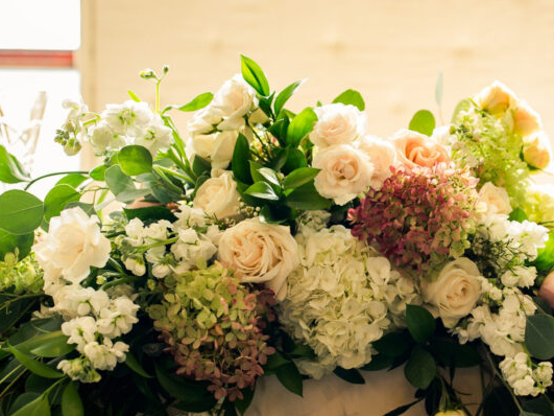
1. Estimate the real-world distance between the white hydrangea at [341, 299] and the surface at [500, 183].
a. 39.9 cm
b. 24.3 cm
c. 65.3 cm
b
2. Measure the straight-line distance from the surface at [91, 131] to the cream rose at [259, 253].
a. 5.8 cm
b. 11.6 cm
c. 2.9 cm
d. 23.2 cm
d
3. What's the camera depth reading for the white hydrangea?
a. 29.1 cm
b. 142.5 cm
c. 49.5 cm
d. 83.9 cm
d
